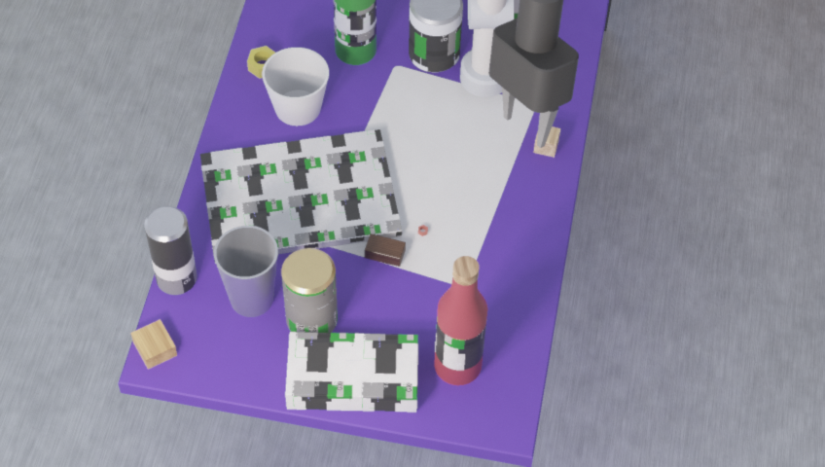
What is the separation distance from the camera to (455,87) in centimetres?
229.0

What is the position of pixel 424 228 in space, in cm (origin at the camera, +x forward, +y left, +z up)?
(215.1, -1.6, 0.7)

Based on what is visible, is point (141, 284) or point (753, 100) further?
point (753, 100)

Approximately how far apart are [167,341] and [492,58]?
0.583 m

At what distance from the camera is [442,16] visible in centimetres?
221.8

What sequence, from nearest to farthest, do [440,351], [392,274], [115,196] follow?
[440,351] → [392,274] → [115,196]

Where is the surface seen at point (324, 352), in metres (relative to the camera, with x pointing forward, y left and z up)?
(2.004, 0.109, -0.148)

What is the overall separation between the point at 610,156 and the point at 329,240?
1342 mm

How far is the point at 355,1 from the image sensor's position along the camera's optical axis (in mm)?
2197

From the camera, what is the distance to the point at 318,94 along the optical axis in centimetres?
219.3

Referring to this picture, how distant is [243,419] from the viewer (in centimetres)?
300.0

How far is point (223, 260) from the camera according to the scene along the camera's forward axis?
2031 mm

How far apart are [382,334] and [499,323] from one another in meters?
0.160

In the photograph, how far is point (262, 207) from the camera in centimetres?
215.2

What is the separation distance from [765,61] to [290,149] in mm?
1614

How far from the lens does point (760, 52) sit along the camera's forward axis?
11.529ft

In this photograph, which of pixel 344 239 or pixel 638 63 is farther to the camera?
pixel 638 63
